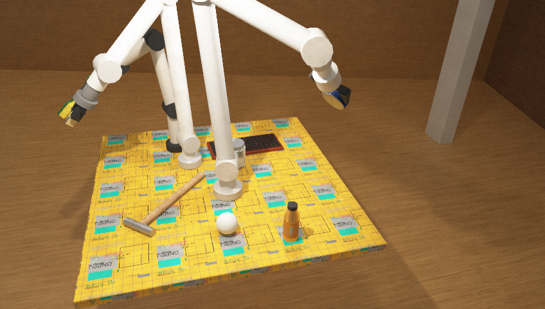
Judging by eye, the ball near (227, 223) is 1.21 m from the camera.
Along the camera's viewing axis, the bottle near (291, 223) is 1.18 m out.
The hammer near (161, 208) appears at a camera distance of 1.31 m.
The spot at (330, 74) sits 1.12 m from the camera.
Looking at the spot at (369, 284) and the spot at (189, 163), the camera sits closer to the spot at (189, 163).
